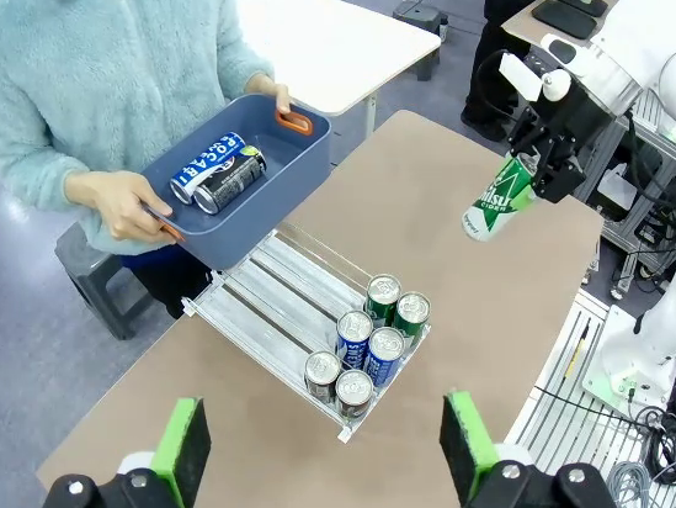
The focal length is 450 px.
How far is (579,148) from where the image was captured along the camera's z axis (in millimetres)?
459

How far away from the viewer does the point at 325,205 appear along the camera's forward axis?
3.078ft

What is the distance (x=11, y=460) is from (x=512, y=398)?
1864 millimetres

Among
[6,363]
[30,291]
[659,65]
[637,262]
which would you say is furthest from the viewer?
[637,262]

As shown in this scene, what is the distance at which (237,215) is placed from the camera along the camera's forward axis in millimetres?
579

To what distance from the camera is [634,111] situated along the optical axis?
4.709 feet

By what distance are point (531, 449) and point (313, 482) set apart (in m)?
0.461

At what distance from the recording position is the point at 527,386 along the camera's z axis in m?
0.725

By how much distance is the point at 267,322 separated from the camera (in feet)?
2.578

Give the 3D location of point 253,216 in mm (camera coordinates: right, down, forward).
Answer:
(-118, -53, 611)

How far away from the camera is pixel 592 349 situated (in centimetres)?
91.0

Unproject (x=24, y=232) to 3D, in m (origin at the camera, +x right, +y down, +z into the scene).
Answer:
(-1.703, -0.128, 1.991)

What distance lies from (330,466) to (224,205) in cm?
44.0

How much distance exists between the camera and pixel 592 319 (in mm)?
955

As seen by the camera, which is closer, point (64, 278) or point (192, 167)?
point (192, 167)

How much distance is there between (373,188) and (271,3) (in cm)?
103.9

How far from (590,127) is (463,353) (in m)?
0.459

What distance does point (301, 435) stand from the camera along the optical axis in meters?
0.677

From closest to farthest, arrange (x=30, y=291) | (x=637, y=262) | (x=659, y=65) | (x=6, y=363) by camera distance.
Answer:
(x=659, y=65) → (x=6, y=363) → (x=30, y=291) → (x=637, y=262)

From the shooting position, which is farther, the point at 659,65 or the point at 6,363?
the point at 6,363

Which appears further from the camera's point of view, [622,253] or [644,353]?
[622,253]

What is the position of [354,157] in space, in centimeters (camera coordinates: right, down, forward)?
(3.8, -22.6, 102.4)

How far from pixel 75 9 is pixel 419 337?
2.395 feet
